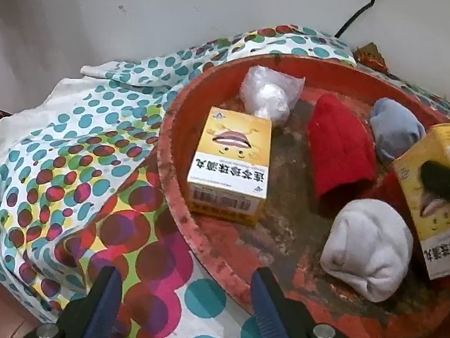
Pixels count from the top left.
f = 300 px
* **breadth of the small yellow box seen at (229, 168) (centimeters):** 5.0
* **the round red tray seen at (287, 221) distance from lens (centimeters):** 20.4
* **estimated depth of the small yellow box seen at (229, 168) (centimeters):** 19.3
